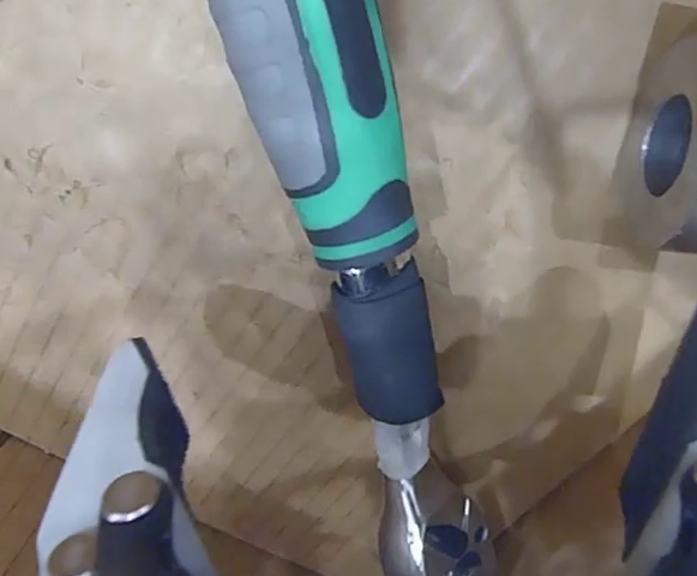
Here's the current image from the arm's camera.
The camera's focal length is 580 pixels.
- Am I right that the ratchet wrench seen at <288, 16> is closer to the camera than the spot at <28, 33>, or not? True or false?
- true
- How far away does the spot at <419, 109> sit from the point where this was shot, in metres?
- about 0.123 m
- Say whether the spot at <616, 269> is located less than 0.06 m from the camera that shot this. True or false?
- false
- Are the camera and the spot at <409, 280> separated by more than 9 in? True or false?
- false
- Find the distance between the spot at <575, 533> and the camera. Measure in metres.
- about 0.158 m
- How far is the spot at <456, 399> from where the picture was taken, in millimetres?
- about 160 mm
